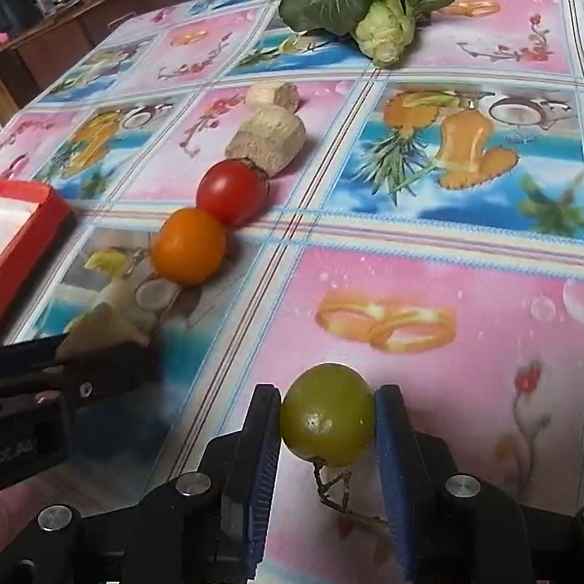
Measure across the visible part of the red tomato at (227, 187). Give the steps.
True size ≈ 3.2 cm
Endpoints: (206, 172), (260, 211)
Size in pixels = sqrt((260 - 206)^2 + (211 - 172)^2) = 67 px
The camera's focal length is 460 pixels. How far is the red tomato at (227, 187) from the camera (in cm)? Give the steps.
Depth = focal length * true size / size in pixels = 460 * 3.2 / 67 = 22.0 cm
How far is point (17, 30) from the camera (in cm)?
123.9
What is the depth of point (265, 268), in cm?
19.9
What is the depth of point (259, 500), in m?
0.080
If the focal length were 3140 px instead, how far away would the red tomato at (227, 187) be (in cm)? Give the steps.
Depth = focal length * true size / size in pixels = 3140 * 3.2 / 67 = 150.0 cm
